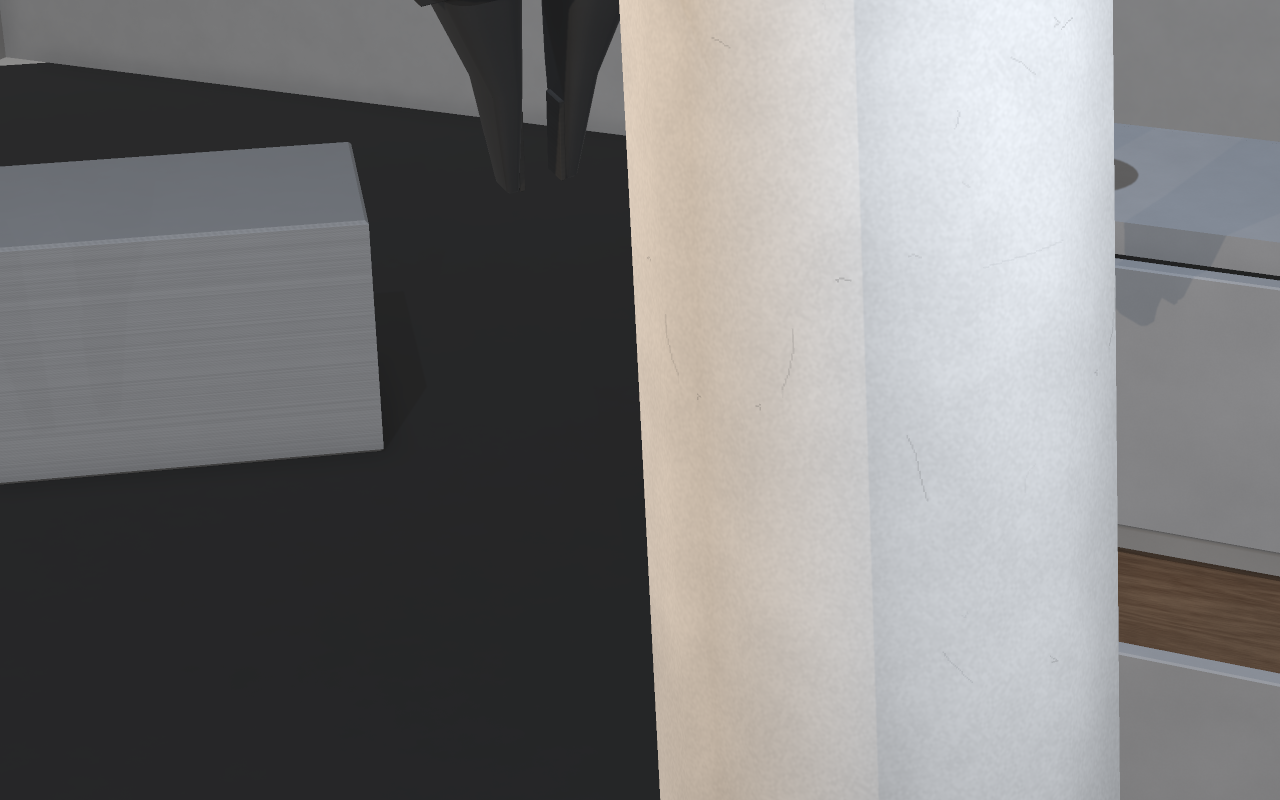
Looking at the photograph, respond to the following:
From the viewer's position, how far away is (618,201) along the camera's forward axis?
3.959 m

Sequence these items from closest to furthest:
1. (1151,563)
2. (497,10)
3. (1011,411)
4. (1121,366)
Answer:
1. (1011,411)
2. (497,10)
3. (1121,366)
4. (1151,563)

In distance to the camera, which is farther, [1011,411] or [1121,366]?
[1121,366]

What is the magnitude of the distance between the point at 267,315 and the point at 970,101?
2.710 meters

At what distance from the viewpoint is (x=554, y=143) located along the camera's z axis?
35.13 inches

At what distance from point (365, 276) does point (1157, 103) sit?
138.5cm

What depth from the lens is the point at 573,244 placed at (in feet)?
12.422

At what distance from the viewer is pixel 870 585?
0.384 metres

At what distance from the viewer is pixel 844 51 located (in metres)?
0.367

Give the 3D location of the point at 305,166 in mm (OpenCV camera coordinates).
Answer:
(-413, -288, 3203)

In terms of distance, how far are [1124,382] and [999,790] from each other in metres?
0.968

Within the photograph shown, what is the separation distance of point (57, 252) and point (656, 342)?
8.703 ft

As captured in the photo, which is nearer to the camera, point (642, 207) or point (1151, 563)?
point (642, 207)

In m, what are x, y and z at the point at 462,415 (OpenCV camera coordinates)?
(-0.220, 0.019, 3.223)

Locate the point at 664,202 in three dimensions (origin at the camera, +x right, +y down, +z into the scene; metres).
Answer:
(0.004, -0.030, 0.390)

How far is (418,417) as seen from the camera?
322.1 centimetres

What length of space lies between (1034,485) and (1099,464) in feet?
0.055

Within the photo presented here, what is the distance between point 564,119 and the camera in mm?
884

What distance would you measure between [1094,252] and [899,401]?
0.131 feet

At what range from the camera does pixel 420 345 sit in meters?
3.439

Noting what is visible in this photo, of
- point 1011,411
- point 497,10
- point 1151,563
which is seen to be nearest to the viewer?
point 1011,411

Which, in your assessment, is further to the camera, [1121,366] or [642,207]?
[1121,366]

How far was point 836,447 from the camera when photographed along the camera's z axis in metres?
0.381
